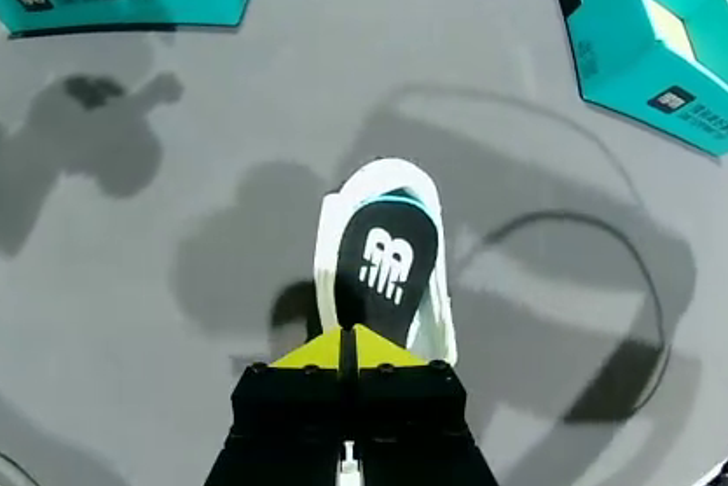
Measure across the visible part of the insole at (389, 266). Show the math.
Real size: about 5.9 cm
Endpoints: (339, 249), (428, 280)
Apparent size = sqrt((428 - 339)^2 + (280 - 249)^2) = 94 px
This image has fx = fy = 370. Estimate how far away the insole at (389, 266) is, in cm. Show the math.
Distance from the camera = focal length * real size / apparent size = 370 * 5.9 / 94 = 23.2 cm
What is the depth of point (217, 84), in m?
0.33
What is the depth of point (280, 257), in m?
0.30
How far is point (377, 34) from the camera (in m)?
0.36
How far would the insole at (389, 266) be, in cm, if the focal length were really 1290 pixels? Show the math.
Distance from the camera = focal length * real size / apparent size = 1290 * 5.9 / 94 = 81.0 cm
